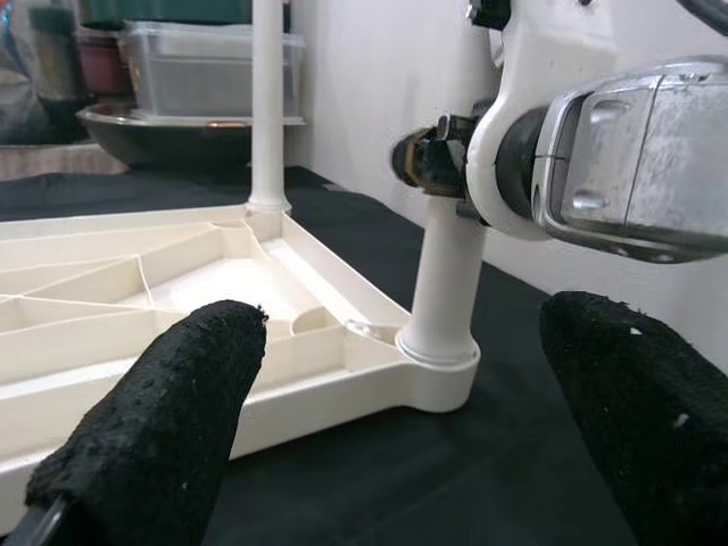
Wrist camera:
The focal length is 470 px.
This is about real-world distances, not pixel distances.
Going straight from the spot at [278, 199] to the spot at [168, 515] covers 0.487 metres.
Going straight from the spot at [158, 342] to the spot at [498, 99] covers 0.162 metres.
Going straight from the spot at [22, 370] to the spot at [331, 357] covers 0.184 metres.
